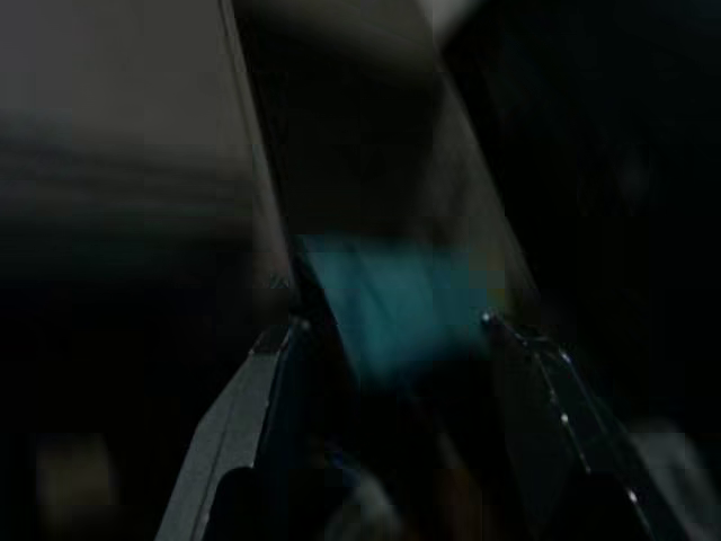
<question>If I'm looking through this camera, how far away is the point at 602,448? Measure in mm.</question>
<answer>Along the camera's viewing axis, the point at 602,448 is 68 millimeters out.</answer>
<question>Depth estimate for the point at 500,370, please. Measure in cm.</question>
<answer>The z-distance from the camera to the point at 500,370 is 10.3 centimeters.</answer>
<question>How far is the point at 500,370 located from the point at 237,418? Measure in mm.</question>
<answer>Going straight from the point at 500,370 to the point at 237,418 covers 59 millimeters.</answer>
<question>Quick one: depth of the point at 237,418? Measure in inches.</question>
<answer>Seen from the camera, the point at 237,418 lies at a depth of 3.0 inches.</answer>
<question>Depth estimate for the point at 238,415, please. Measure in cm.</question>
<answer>The z-distance from the camera to the point at 238,415 is 7.7 centimeters.</answer>
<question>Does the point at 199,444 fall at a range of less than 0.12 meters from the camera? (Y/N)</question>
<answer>Y</answer>
